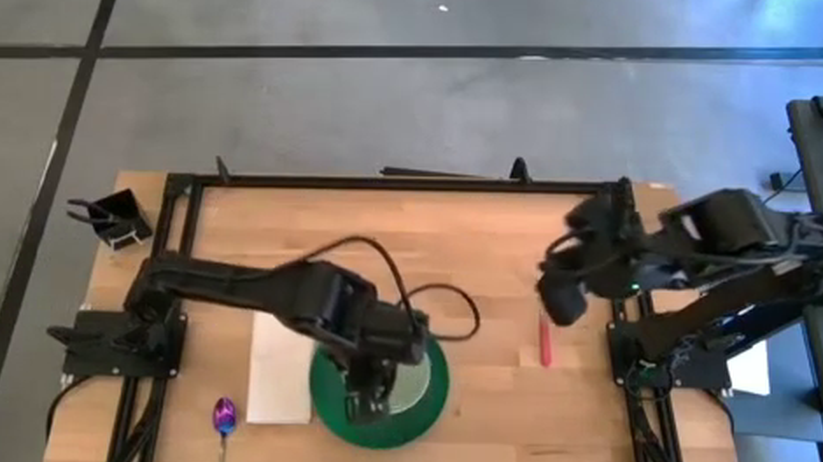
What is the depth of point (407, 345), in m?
0.596
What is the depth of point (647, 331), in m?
0.921
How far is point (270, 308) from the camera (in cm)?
57.4
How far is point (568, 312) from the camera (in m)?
0.629
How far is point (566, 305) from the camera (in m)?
0.627
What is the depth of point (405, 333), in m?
0.595
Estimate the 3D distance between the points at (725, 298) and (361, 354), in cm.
52.5
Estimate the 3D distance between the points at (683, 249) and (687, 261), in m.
0.013
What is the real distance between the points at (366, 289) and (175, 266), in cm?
21.9
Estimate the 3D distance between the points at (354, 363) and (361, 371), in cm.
3.2
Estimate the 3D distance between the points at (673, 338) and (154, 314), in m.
0.766
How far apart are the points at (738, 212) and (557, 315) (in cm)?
20.6
